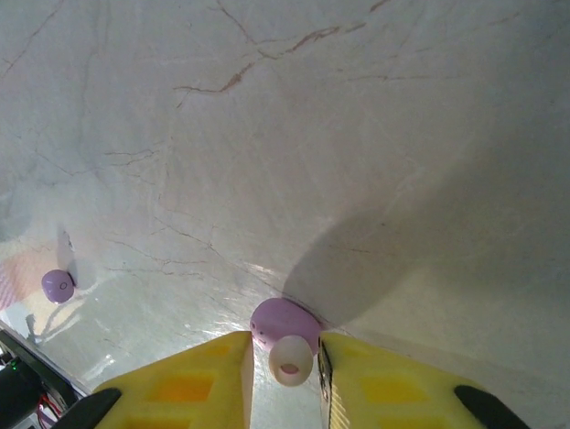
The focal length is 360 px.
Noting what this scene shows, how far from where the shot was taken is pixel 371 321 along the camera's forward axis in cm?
9.3

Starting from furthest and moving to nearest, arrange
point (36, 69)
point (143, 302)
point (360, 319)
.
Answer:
point (143, 302)
point (36, 69)
point (360, 319)

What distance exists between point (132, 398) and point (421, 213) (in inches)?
2.52

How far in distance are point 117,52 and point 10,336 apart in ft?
1.617

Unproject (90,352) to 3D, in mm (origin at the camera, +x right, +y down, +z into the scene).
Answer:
(-145, 102, 263)

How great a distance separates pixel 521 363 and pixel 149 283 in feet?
0.451

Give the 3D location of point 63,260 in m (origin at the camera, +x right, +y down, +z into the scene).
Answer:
(-0.134, 0.028, 0.214)

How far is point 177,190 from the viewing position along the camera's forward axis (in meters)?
0.118

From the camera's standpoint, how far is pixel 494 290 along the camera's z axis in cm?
7.2

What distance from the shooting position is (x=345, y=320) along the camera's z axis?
9.9 cm

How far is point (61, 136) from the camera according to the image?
0.491 feet

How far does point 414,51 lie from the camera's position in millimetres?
63

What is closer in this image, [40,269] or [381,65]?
[381,65]

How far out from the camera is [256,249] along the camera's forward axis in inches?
4.24

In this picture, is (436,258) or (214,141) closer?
(436,258)

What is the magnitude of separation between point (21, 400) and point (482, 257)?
0.494 metres

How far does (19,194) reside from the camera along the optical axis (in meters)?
0.211

